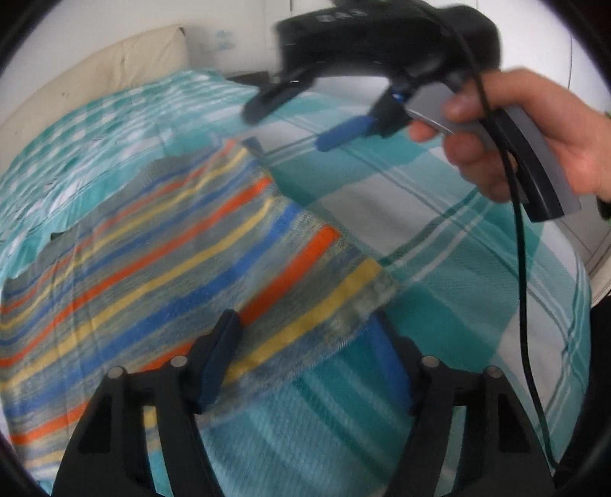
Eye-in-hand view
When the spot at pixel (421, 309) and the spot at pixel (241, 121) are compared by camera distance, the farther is the spot at pixel (241, 121).
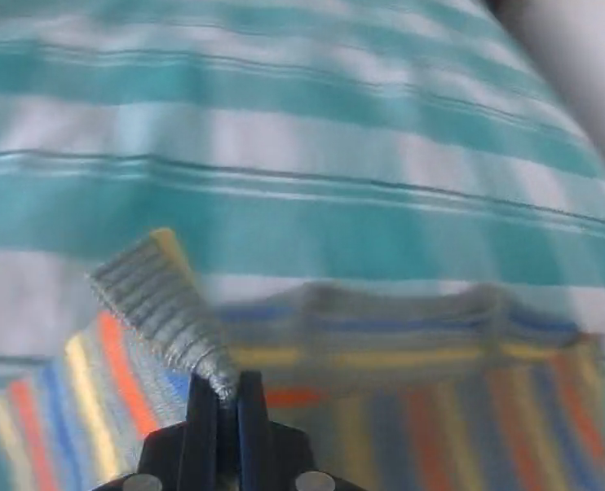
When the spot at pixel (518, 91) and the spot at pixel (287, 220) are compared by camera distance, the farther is the spot at pixel (518, 91).
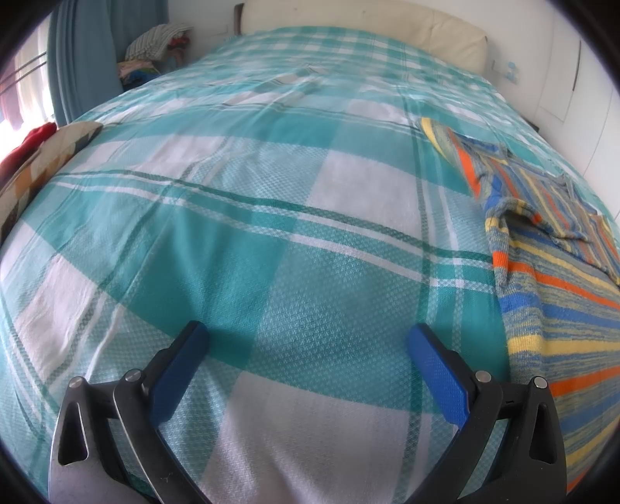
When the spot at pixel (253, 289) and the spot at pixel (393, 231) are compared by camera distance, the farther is the spot at pixel (393, 231).
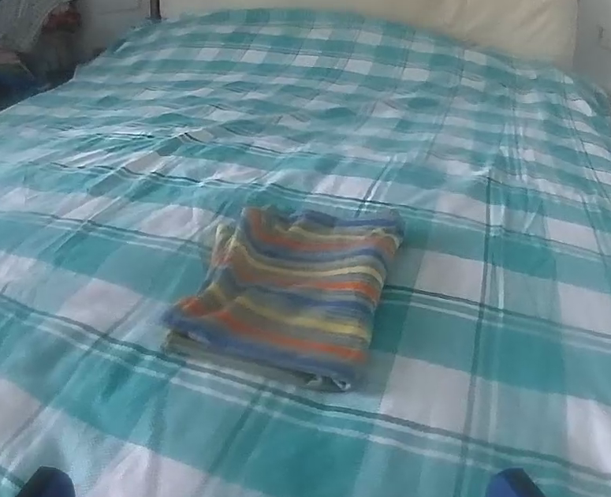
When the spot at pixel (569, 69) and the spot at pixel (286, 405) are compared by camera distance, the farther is the spot at pixel (569, 69).
